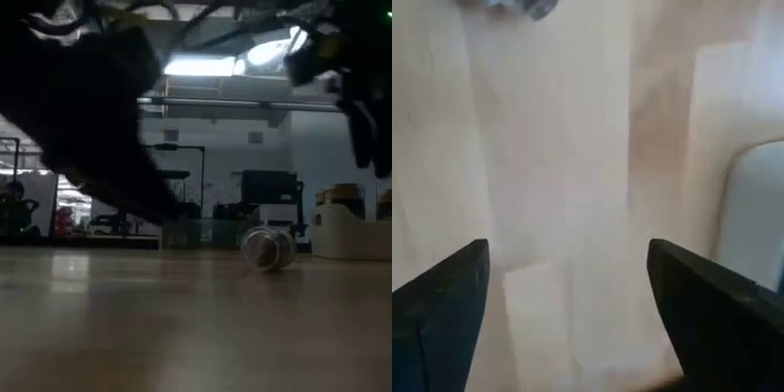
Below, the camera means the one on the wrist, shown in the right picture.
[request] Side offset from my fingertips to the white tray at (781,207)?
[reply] Close to 0.153 meters right.
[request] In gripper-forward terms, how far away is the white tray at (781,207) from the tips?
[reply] Approximately 0.123 meters.
